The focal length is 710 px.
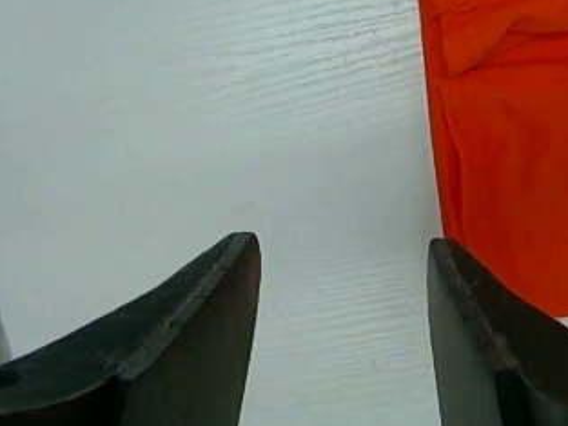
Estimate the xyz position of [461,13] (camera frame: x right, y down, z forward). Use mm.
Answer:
(75, -84, 288)

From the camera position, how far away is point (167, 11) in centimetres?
33.0

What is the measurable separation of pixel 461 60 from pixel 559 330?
0.22 meters

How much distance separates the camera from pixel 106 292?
36.4 centimetres

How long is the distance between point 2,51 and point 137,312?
28.6 centimetres

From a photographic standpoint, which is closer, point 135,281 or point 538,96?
point 538,96

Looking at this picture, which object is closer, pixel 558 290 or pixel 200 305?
pixel 200 305

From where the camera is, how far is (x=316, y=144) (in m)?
0.33

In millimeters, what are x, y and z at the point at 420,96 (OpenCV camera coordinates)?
(61, -52, 313)

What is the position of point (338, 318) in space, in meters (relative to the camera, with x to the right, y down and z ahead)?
(0.027, 0.050, 0.341)

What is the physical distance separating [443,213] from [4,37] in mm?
224

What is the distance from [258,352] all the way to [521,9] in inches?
7.90

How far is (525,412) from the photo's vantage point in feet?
0.22

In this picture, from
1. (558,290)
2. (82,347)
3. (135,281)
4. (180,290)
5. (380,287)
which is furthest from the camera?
(135,281)

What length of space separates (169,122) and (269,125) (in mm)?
48

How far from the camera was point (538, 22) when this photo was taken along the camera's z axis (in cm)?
27.3

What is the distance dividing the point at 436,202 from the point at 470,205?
0.02 metres

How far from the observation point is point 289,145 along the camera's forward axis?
33.0 centimetres

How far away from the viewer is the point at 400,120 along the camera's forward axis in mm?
317

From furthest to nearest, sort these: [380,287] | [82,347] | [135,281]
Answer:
[135,281], [380,287], [82,347]

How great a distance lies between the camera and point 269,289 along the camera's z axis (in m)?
0.35

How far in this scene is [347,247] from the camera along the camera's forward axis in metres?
0.33

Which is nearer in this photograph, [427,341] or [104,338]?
[104,338]
